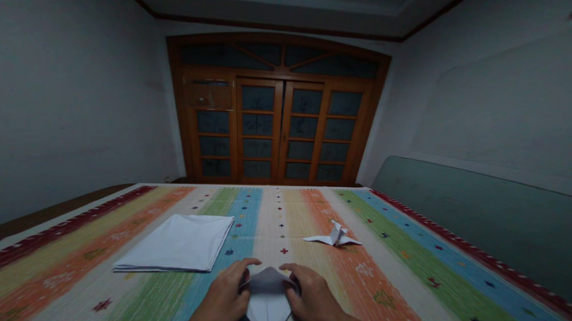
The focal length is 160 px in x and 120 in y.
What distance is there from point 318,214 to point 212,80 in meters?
2.17

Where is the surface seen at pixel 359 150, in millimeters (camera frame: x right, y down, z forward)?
(1134, -198, 2402)

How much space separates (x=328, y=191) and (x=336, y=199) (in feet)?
0.35

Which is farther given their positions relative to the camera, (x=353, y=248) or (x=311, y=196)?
(x=311, y=196)

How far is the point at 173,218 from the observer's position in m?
0.53

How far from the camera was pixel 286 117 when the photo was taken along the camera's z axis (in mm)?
2129

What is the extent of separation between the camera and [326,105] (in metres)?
2.02

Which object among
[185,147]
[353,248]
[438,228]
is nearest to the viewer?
[353,248]

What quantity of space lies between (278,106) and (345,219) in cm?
194.9

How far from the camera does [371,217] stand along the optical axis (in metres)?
0.64

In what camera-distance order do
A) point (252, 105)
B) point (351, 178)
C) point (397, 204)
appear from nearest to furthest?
point (397, 204)
point (252, 105)
point (351, 178)

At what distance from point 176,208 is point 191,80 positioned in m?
2.01

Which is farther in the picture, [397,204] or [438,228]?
[397,204]

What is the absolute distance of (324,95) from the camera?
1975mm

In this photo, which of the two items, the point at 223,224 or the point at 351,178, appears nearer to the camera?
the point at 223,224

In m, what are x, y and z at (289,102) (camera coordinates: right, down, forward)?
(0.046, -0.979, 2.018)

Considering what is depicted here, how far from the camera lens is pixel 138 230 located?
1.584ft

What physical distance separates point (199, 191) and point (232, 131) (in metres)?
1.62

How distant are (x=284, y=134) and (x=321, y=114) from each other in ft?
1.95

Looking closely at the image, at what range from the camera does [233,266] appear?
31.2cm

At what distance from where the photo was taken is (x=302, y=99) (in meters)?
2.01

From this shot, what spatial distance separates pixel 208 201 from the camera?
692 millimetres

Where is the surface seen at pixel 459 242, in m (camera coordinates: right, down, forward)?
(0.612, 0.384, 0.541)
